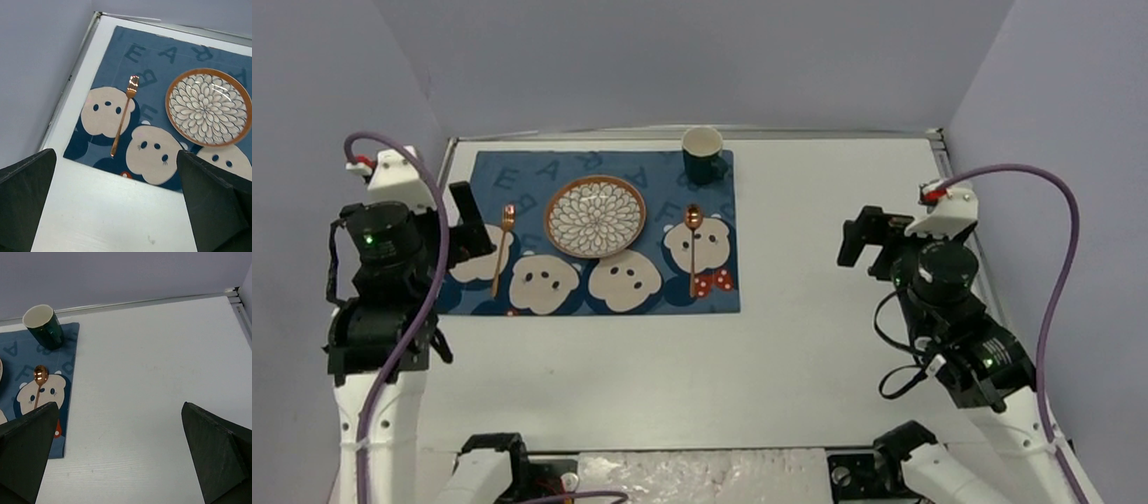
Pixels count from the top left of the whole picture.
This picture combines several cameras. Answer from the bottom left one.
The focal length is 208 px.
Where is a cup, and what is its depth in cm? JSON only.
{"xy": [44, 326], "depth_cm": 51.6}
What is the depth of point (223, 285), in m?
0.642
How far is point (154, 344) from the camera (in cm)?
56.6
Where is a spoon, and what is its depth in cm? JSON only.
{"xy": [39, 382], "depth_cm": 54.8}
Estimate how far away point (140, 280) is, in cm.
62.4
